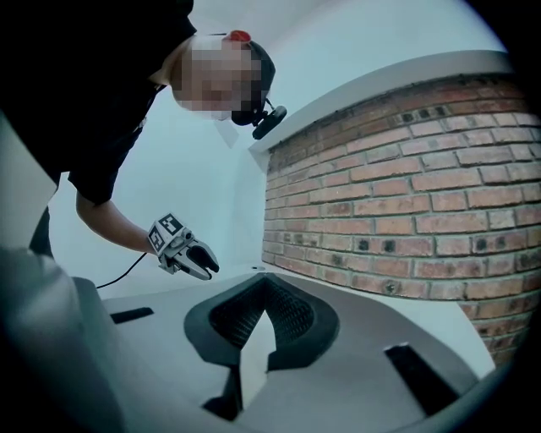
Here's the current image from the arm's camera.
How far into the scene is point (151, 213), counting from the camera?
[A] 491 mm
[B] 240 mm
A
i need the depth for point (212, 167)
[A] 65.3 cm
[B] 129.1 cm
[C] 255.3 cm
A
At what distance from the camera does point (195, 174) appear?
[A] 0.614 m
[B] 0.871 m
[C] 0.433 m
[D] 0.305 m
A
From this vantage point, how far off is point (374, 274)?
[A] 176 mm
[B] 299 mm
B
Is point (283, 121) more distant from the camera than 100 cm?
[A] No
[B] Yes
A
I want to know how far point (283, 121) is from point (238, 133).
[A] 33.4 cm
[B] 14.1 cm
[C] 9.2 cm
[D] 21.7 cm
A
